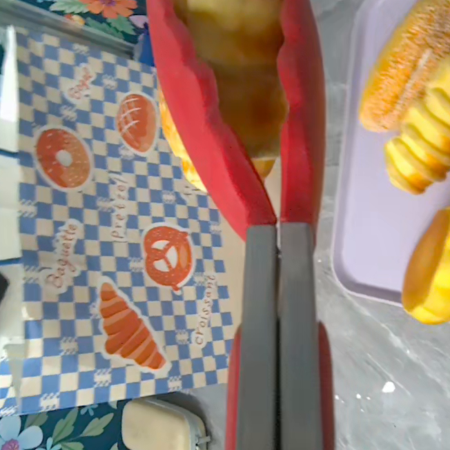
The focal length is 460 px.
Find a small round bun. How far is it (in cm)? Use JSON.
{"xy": [446, 266], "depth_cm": 31.0}
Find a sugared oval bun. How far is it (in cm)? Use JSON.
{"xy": [410, 60], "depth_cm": 34.3}
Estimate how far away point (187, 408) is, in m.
0.656
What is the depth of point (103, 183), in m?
0.372
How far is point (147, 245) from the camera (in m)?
0.384
